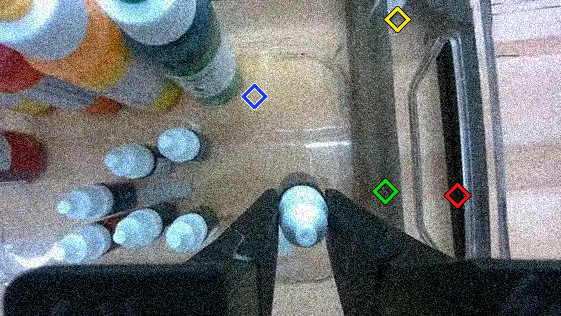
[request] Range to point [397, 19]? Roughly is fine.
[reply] 17 cm
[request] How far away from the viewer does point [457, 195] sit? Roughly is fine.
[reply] 18 cm
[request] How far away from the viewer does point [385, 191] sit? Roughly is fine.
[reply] 16 cm
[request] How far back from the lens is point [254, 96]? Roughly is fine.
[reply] 19 cm
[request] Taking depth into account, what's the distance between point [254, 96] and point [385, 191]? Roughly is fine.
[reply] 10 cm
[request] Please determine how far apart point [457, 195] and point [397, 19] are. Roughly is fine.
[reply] 12 cm
